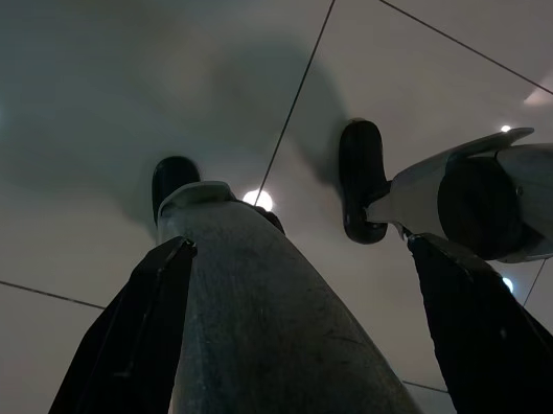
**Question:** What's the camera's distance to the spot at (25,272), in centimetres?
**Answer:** 56.3 centimetres

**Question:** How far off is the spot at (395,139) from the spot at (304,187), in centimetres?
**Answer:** 17.0 centimetres

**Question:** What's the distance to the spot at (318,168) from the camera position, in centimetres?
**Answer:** 65.7 centimetres

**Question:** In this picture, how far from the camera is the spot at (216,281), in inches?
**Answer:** 6.0 inches

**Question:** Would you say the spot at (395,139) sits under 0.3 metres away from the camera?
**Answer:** no

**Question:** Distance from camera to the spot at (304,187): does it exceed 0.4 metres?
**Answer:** yes

